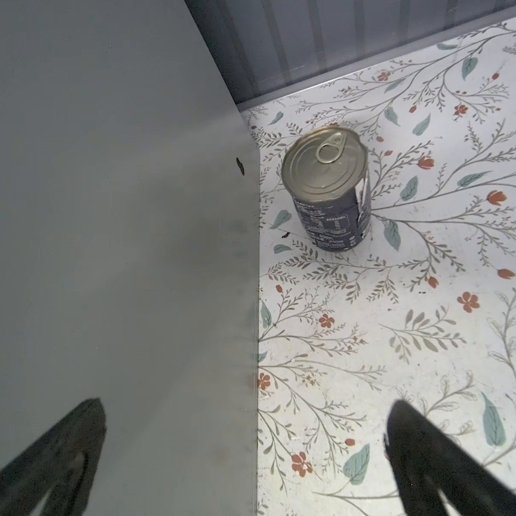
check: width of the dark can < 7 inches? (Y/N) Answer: Y
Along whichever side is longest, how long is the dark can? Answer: 4.7 inches
